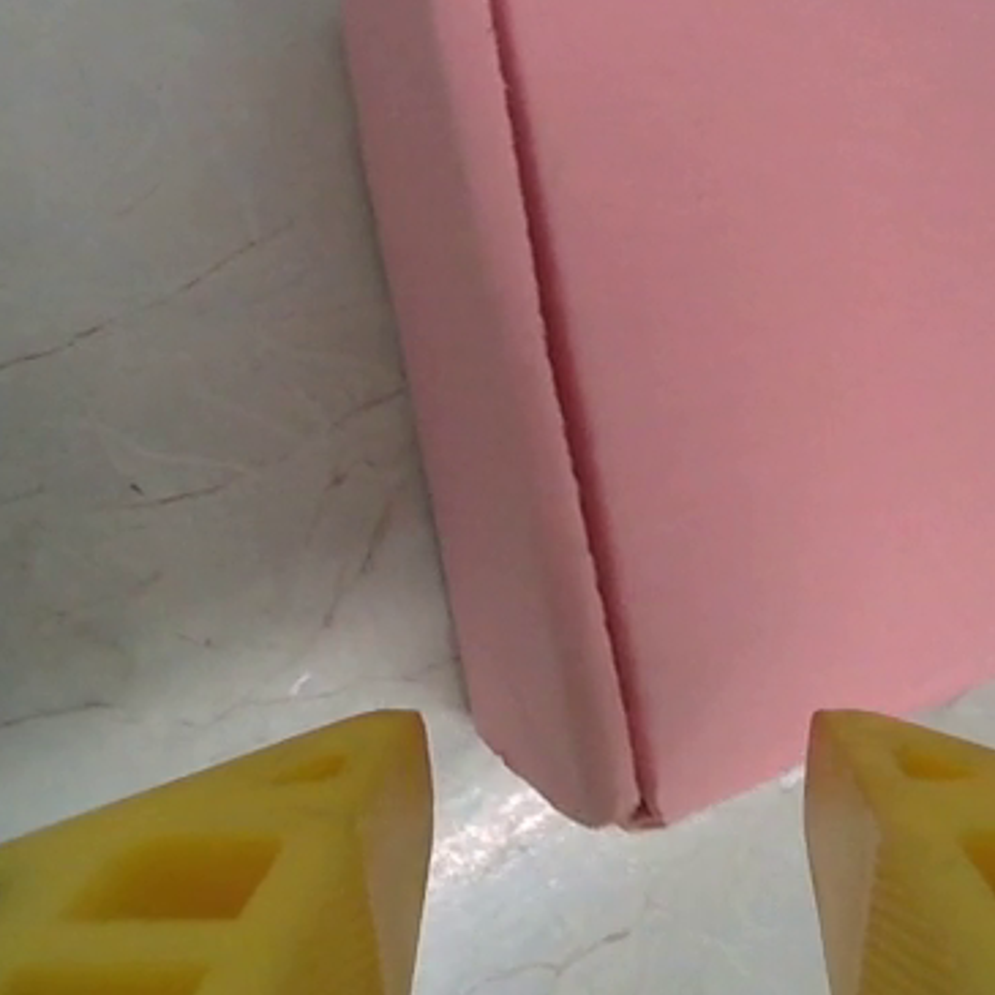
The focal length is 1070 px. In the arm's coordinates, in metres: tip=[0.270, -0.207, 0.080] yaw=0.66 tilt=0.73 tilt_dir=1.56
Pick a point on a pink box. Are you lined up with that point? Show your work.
Pink box: pixel (862, 254)
Spot straight below the gripper: (400, 663)
Offset right in the image ≈ 0.041 m
Offset up in the image ≈ 0.052 m
Image right, in the arm's axes = (cos(yaw), sin(yaw)) = (cos(0.66), sin(0.66)) = (0.790, 0.613)
Image up, in the arm's axes = (-sin(yaw), cos(yaw)) = (-0.613, 0.790)
Move = offset right × image right + offset up × image up = 0.041 × (0.790, 0.613) + 0.052 × (-0.613, 0.790) = (0.001, 0.066) m
Goal = tip + move = (0.270, -0.207) + (0.001, 0.066) = (0.271, -0.141) m
Length of the move = √(0.001² + 0.066²) = 0.066 m
Lined up (within 0.02 m)? 0.066 ≥ 0.02, so no
